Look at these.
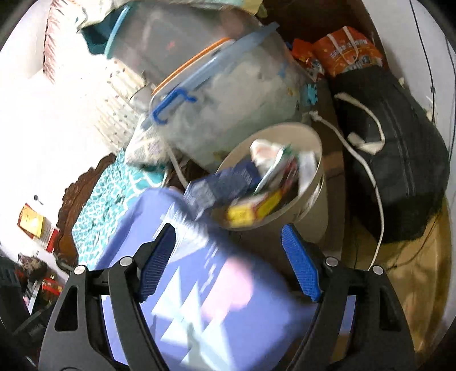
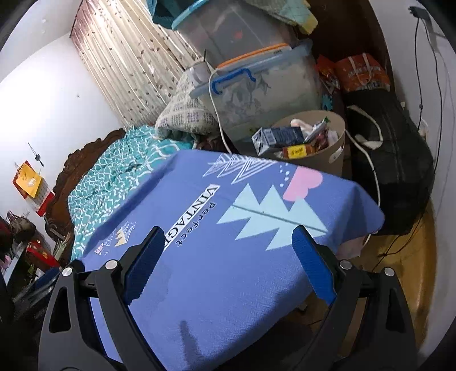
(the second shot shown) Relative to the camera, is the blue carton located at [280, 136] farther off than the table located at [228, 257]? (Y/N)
Y
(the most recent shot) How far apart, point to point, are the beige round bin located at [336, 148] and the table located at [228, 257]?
29.4 cm
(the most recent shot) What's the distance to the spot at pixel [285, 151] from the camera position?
34.1 cm
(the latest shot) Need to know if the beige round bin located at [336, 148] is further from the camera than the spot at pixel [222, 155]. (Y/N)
N
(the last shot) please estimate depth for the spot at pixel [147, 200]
54.0 cm
